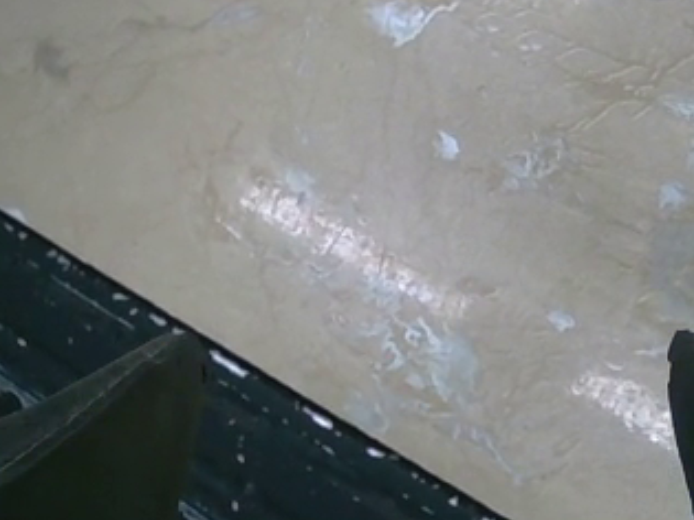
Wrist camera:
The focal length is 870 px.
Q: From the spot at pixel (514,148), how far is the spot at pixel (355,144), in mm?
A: Straight line: 59 mm.
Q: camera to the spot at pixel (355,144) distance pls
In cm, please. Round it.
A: Around 31 cm.
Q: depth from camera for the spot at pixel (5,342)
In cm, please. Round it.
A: The spot at pixel (5,342) sits about 39 cm away.
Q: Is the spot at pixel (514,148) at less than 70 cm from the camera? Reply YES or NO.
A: YES
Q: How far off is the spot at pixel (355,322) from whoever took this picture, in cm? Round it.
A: 32 cm.
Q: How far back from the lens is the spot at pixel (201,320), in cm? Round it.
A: Roughly 35 cm from the viewpoint.
